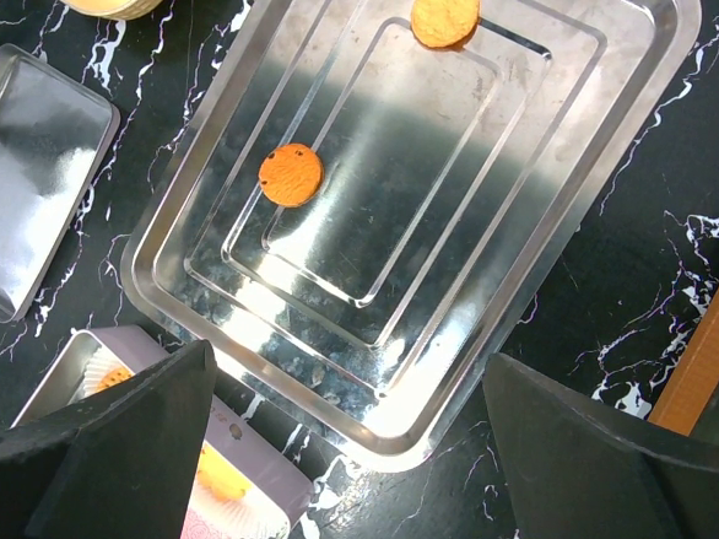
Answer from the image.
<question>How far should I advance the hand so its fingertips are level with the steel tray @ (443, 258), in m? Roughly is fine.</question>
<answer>0.14 meters</answer>
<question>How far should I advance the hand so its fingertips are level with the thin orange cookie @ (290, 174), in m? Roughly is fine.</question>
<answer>0.19 meters</answer>
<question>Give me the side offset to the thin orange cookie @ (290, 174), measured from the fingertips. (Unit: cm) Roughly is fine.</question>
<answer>left: 4 centimeters</answer>
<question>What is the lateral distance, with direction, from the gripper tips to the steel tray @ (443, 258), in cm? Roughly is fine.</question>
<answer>right: 6 centimeters</answer>
